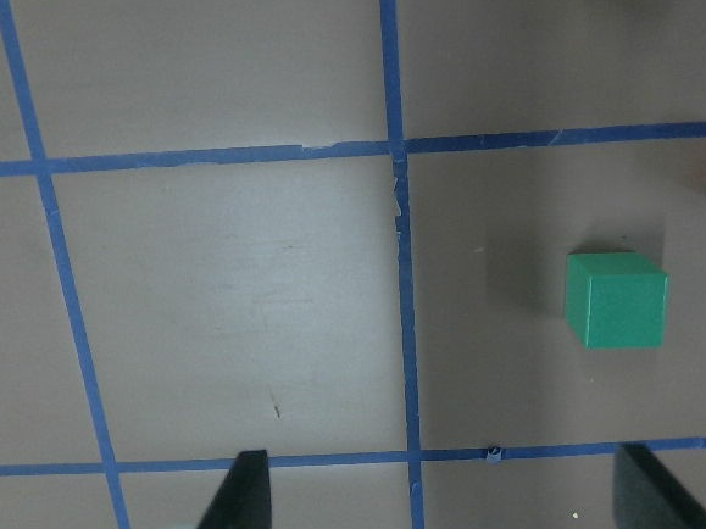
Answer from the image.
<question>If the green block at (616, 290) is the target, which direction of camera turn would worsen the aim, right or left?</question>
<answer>Left</answer>
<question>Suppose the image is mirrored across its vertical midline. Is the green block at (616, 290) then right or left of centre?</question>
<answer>Left</answer>
